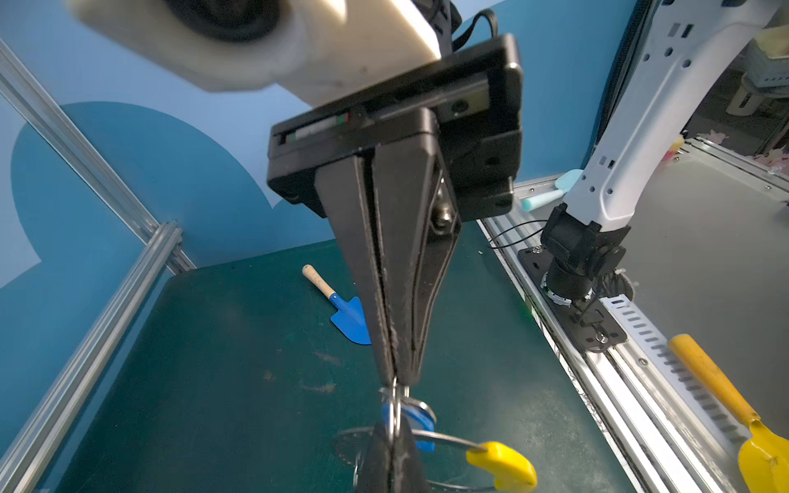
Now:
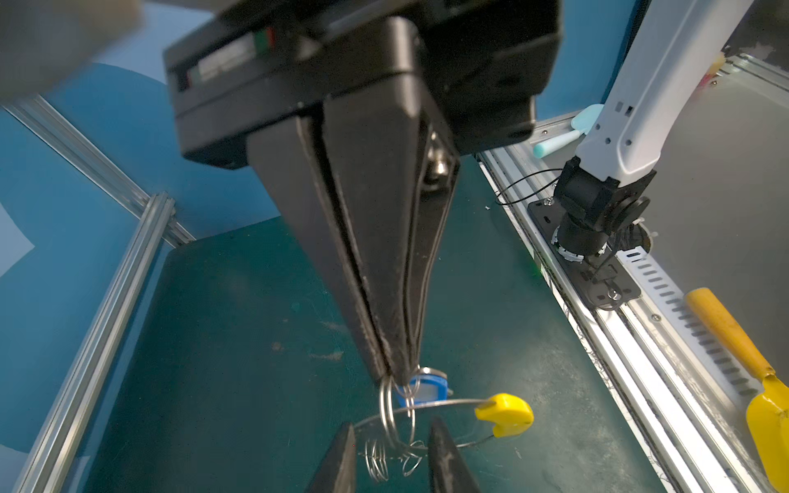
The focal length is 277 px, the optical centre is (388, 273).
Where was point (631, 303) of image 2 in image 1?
[619, 347]
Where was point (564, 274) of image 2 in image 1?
[554, 317]
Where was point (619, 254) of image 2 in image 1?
[604, 301]
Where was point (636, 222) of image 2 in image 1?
[618, 272]
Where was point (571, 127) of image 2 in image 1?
[555, 187]
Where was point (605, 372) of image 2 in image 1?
[598, 415]
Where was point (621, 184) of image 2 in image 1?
[603, 229]
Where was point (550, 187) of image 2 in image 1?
[537, 235]
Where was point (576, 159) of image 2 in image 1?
[563, 205]
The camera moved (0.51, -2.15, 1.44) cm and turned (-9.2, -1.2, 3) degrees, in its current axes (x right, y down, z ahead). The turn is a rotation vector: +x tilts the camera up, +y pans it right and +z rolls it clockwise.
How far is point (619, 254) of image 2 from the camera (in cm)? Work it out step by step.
Same point in image 1: (604, 301)
Lens distortion: small
With the camera's turn undone = (604, 301) rotated by (9.2, 1.2, -3) degrees = (613, 245)
Parallax in y = 245 - 254 = -9 px, too small to triangulate
Depth ~ 41.2 cm
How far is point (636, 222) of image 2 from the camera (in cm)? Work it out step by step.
Same point in image 1: (618, 272)
Lens distortion: small
With the camera's turn undone = (618, 272) rotated by (9.2, 1.2, -3) degrees = (631, 214)
Parallax in y = 214 - 222 = -8 px, too small to triangulate
Depth ~ 43.1 cm
